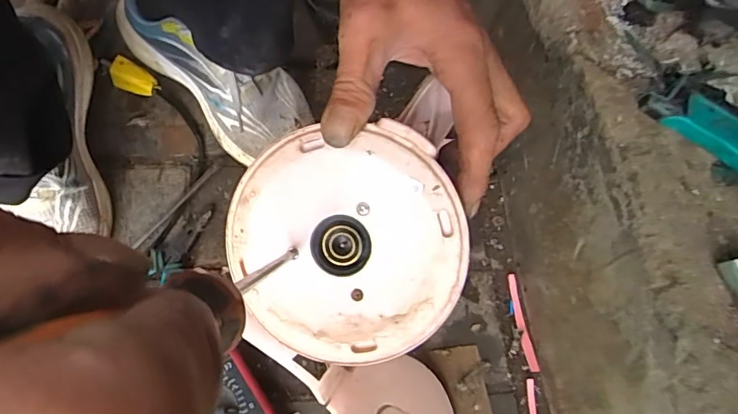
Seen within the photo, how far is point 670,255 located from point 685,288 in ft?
0.077

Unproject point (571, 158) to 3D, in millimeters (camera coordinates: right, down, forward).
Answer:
(168, -40, 455)

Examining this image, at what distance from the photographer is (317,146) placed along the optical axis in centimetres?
28.7

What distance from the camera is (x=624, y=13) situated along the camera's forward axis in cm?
48.8

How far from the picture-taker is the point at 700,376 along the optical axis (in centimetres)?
33.9

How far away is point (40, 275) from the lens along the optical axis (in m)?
0.072

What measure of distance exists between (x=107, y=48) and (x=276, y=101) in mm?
252

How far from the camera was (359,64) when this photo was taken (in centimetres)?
26.7

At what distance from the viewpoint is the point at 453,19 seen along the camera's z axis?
27.2cm

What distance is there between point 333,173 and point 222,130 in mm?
272

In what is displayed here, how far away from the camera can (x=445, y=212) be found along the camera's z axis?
0.277 metres

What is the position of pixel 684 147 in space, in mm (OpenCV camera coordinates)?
(229, -42, 408)

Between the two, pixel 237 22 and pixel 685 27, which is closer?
pixel 237 22

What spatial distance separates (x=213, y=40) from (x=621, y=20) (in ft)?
1.172

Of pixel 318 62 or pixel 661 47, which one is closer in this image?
pixel 661 47

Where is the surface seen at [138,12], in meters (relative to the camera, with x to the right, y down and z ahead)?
(-0.231, -0.193, 0.475)

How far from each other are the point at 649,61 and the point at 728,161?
0.348 ft

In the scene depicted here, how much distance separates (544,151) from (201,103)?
35.4cm

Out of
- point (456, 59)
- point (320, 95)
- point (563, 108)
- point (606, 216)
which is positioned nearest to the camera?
point (456, 59)

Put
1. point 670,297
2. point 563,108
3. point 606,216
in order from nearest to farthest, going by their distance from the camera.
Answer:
point 670,297 → point 606,216 → point 563,108

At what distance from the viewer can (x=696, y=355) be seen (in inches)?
13.58

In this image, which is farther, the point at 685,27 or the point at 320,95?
the point at 320,95

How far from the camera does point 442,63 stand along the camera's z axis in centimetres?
27.5
